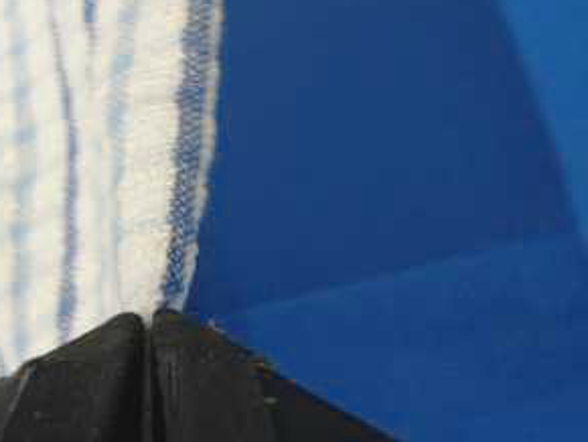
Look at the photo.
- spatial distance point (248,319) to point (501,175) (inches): 2.5
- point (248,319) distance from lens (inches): 10.9
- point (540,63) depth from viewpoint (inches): 11.9
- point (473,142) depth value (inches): 11.6
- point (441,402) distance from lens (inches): 10.6
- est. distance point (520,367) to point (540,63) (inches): 2.8
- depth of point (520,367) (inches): 10.7
